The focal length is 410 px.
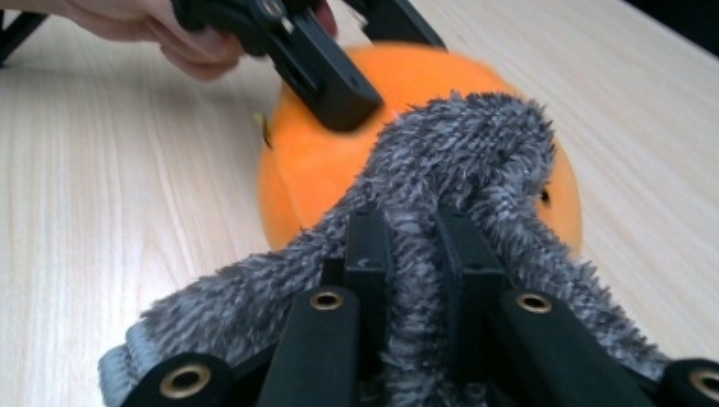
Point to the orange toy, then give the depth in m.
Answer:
(316,169), 0.141 m

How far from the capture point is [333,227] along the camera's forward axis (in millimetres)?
91

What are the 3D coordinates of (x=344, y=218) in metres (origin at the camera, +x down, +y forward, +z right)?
(0.003, 0.091, -0.003)

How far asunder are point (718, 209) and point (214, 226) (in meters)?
0.311

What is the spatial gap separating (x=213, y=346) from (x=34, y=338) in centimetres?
13.5

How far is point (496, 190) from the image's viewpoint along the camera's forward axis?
9.0cm

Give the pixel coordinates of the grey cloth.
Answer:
(455, 158)

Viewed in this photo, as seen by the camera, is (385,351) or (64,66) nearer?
(385,351)

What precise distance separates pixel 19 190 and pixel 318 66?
177 mm

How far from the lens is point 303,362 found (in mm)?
53

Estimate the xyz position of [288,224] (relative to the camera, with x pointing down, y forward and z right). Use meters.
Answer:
(0.007, 0.140, -0.024)

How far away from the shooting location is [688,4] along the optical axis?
110.1 centimetres

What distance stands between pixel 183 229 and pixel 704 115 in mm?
407

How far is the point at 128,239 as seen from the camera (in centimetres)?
19.6

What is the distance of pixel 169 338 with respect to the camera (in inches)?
3.11

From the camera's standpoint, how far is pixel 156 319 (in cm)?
8.1

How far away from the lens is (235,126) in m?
0.255

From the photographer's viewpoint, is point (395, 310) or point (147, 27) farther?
point (147, 27)

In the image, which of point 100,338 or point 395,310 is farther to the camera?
point 100,338
